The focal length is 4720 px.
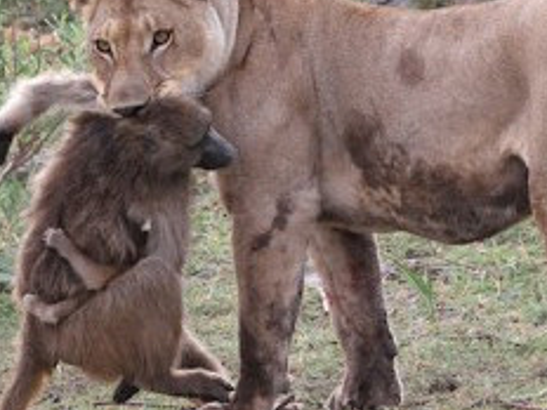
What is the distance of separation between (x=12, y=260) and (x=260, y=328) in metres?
3.09

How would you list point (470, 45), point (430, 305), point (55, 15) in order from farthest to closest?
point (55, 15)
point (430, 305)
point (470, 45)

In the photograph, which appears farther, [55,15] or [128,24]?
[55,15]

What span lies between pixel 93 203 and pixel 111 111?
0.28 m

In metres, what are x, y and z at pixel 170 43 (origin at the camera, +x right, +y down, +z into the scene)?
(-0.29, -0.45, 13.18)

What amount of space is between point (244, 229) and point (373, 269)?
0.72m

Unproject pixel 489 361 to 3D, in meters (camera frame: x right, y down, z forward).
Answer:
(0.66, 0.48, 14.52)

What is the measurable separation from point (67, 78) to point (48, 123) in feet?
11.9

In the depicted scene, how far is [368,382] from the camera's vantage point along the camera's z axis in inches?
535

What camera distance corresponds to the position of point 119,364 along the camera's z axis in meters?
12.9

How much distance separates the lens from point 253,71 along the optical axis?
13.4 metres

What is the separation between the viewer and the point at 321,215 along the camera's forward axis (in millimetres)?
13414

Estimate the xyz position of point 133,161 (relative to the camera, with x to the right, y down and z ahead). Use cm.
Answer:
(-39, -12, 1297)

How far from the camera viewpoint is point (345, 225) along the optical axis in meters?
13.5

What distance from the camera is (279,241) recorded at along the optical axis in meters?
13.2

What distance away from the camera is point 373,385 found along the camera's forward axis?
535 inches

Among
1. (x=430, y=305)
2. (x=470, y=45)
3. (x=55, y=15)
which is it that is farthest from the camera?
(x=55, y=15)

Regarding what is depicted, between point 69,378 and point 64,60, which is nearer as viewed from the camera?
point 69,378

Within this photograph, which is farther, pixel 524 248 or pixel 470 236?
pixel 524 248

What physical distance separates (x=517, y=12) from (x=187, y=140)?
994mm

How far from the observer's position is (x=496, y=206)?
12.8 meters

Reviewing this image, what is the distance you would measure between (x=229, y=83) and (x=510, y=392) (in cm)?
126

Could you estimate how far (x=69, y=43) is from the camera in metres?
16.9
